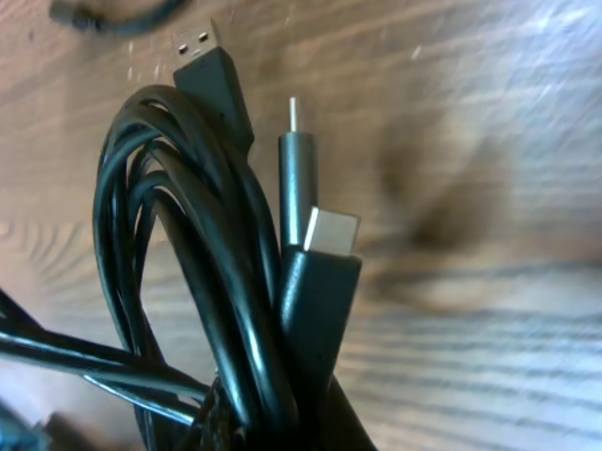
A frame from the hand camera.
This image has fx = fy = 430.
what is distance between the spot at (394, 387) and the spot at (205, 347)
(in centimetres)
10.2 centimeters

Find the distance between the spot at (394, 387) and the camera. (in centimetres)
14.3 centimeters

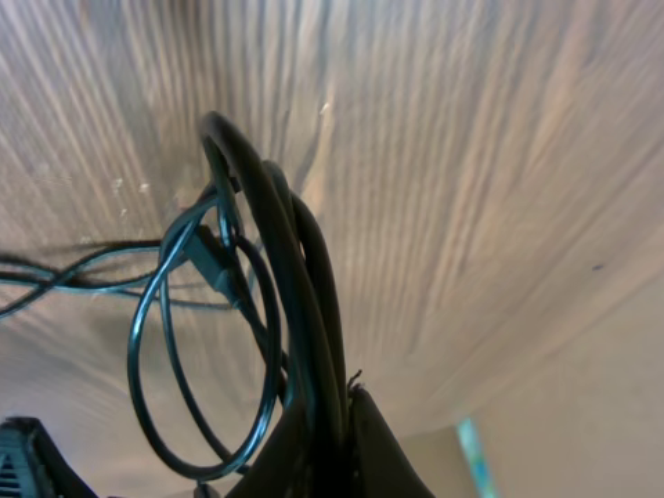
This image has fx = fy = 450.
what is distance between the spot at (394, 446) and the spot at (390, 179)
(in centimetres)
18.3 centimeters

Find the distance between the spot at (498, 121) and the camera. (in centimetres)
21.8 centimeters

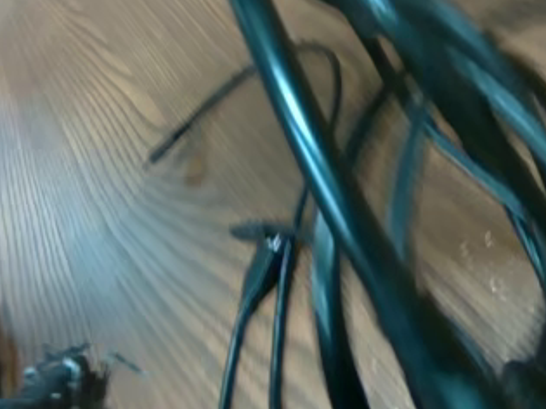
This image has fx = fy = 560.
what is distance between the spot at (259, 231) and the spot at (212, 366)
(in centimetres)
7.4 centimeters

Find the distance between the spot at (0, 51) and the camera. (in centimetres)
70.6 centimeters

